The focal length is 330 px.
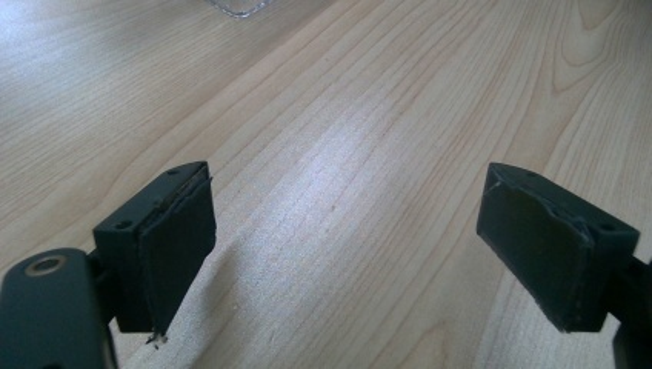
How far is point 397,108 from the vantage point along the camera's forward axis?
160 mm

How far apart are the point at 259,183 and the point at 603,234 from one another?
0.349ft

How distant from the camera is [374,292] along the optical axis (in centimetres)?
11.6

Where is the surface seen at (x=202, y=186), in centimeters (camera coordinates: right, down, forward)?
(-3.3, 0.1, 9.0)

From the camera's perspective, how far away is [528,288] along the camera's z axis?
3.19 inches

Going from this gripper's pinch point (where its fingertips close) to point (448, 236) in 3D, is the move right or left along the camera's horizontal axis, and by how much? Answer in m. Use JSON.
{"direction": "right", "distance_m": 0.037}

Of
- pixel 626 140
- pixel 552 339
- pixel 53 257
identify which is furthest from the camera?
pixel 626 140

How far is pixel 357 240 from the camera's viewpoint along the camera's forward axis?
0.409 ft

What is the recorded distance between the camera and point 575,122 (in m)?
0.165

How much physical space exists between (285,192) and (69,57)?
0.126 metres

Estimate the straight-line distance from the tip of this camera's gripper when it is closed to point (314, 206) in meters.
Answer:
0.024

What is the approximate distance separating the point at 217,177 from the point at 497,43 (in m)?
0.173

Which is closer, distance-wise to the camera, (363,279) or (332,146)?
(363,279)

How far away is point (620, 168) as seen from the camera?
6.02 inches

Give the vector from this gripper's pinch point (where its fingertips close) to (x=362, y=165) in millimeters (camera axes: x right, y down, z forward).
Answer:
(5, -10, 30)

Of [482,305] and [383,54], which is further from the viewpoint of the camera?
[383,54]

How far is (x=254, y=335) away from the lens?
0.106 meters

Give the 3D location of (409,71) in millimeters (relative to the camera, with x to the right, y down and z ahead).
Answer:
(44, -59, 174)

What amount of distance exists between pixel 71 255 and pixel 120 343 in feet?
0.159

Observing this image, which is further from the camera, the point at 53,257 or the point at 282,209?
the point at 282,209

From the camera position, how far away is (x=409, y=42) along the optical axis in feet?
0.609

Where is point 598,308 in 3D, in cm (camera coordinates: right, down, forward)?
(5.5, 2.5, 6.7)

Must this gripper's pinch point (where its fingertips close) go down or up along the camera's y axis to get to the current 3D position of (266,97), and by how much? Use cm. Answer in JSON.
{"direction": "up", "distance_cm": 4.3}

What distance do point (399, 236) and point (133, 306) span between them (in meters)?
0.090

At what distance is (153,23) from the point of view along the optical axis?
174mm

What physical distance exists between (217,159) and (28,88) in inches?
3.68

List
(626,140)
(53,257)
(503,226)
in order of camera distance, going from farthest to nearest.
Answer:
(626,140), (503,226), (53,257)
